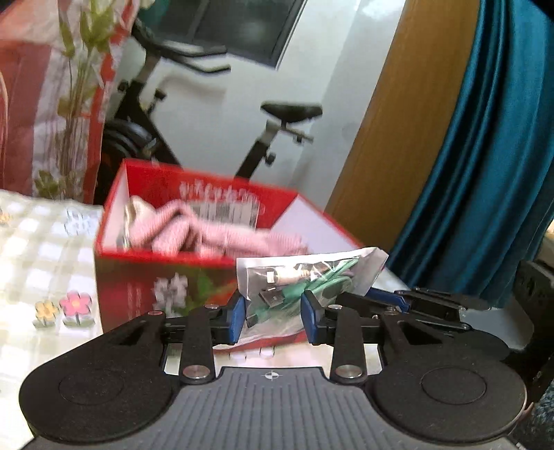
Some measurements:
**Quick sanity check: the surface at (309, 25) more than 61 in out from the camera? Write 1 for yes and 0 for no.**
0

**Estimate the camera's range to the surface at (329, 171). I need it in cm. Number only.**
100.0

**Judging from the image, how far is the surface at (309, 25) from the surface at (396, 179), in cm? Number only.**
94.8

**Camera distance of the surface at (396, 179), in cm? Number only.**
78.7

